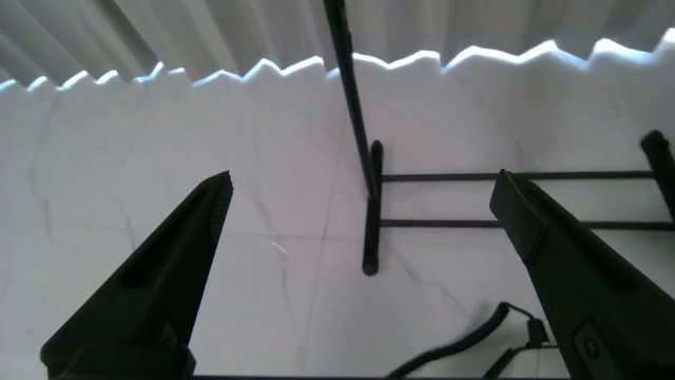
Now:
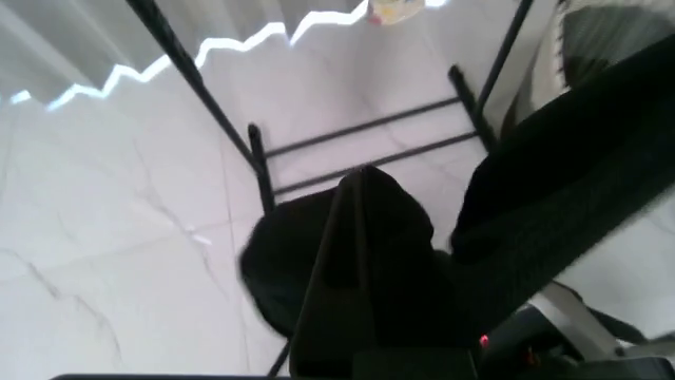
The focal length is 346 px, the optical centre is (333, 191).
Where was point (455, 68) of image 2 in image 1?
[656, 134]
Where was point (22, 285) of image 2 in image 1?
[115, 236]
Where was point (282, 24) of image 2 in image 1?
[436, 53]
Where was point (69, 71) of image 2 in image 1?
[222, 54]
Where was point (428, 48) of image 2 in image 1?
[617, 106]
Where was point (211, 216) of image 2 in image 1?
[305, 228]
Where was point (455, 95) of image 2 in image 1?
[648, 169]
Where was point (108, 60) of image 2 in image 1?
[259, 53]
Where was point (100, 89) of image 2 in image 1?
[242, 75]
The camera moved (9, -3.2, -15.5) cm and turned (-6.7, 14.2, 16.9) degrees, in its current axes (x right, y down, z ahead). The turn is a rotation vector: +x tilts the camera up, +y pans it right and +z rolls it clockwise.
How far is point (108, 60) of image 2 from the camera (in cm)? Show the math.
Match in image 1: (259, 53)
Lens distortion: small
With the camera's turn undone = (259, 53) rotated by (6.7, -14.2, -16.9) degrees = (104, 32)
Parallax in y = 32 − 60 = -28 px
Pixels from centre = 32 − 191 = -159 px
Depth = (focal length × move down − pixels from centre × move ahead) / parallax = (346 × (-3.2) − (-159) × (-15.5)) / (-28) = (-1107.2 − 2464.5) / (-28) = -3571.7 / (-28) = 127.6 cm
